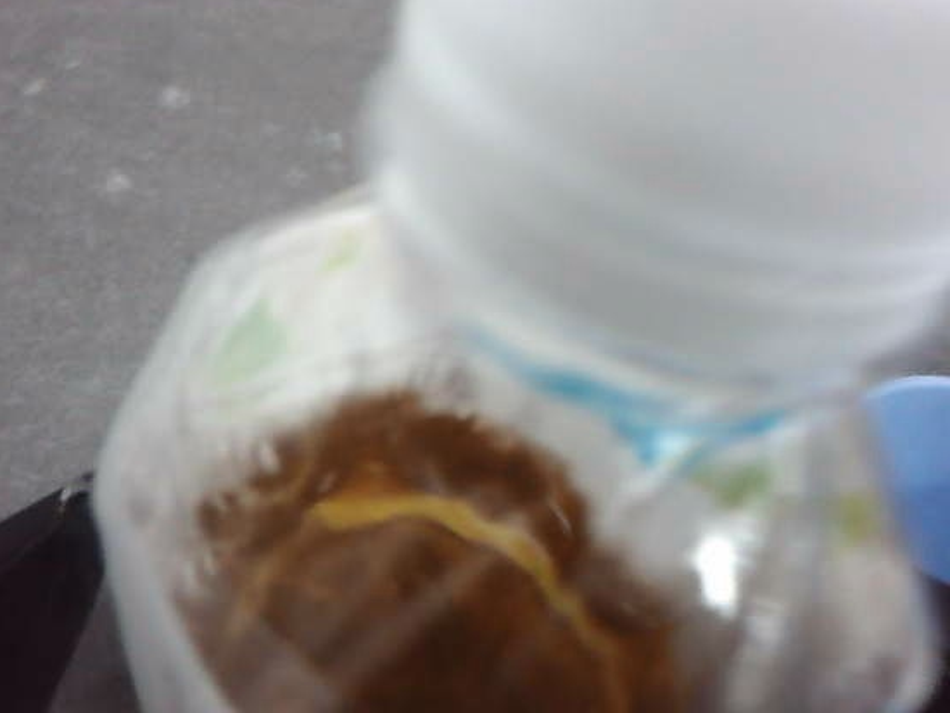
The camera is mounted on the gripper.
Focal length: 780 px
Ignoring sideways offset, the jasmine tea bottle at (417, 541) is ahead of the fingertips along the approach axis by 0.049 meters.
Centering the claw on the jasmine tea bottle at (417, 541) means moving it 0.001 meters to the right and 0.048 meters down.
